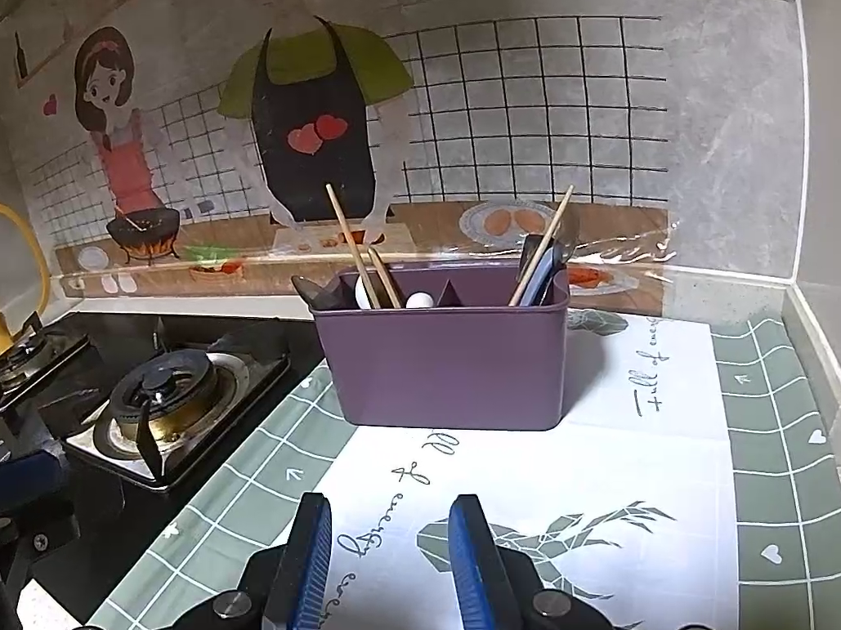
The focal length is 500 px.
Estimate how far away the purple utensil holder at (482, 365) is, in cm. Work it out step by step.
Physical span ≈ 18.0 cm
Edges: (321, 342), (565, 345)
Span in the image = √((565 - 321)² + (345 - 342)²) = 244 px
Depth = focal length × physical span / span in the image = 500 × 18.0 / 244 = 36.9 cm
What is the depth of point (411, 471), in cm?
36.5
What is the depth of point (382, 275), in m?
0.405
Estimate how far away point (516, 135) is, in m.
0.449
